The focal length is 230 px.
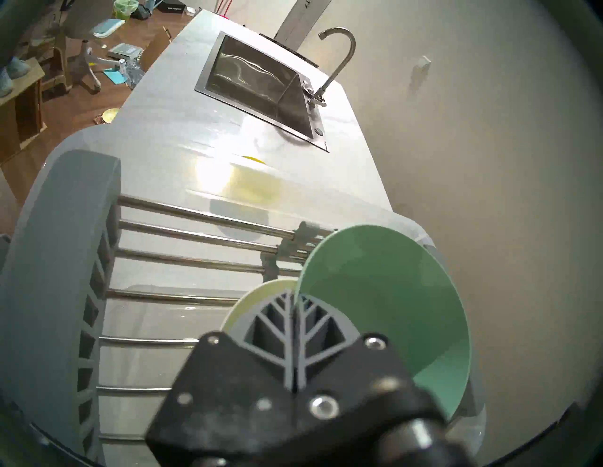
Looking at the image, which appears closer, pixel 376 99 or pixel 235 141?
pixel 235 141

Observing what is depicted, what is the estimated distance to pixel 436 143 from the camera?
0.98 metres

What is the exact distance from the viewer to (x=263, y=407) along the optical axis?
5.0 centimetres

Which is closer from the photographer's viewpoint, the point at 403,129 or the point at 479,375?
the point at 479,375

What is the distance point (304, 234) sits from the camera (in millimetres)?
206

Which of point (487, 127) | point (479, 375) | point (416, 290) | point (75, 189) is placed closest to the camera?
point (75, 189)

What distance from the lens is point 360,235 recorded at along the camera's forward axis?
0.559 ft

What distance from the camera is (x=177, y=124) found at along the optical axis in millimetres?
455

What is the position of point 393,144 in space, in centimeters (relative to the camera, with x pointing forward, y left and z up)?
(118.4, -51.0, 46.0)

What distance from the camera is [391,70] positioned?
1257mm

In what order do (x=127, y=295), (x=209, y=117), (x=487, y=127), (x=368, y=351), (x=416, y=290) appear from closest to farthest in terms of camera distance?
(x=368, y=351)
(x=127, y=295)
(x=416, y=290)
(x=209, y=117)
(x=487, y=127)

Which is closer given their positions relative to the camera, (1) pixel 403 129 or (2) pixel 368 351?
(2) pixel 368 351

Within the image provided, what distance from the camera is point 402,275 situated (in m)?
0.19

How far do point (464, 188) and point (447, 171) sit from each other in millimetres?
116

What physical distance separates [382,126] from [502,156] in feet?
2.23

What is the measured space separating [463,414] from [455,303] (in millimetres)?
167

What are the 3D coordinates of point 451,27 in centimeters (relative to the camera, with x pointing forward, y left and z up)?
(91.5, -79.9, 105.6)

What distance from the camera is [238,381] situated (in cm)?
5.8

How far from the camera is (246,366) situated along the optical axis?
0.06 m

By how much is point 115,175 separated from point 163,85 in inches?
21.02

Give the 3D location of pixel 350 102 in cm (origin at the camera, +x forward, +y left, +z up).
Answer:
(153.9, -36.7, 90.0)

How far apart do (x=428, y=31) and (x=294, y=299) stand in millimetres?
1654

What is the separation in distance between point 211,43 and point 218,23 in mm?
276
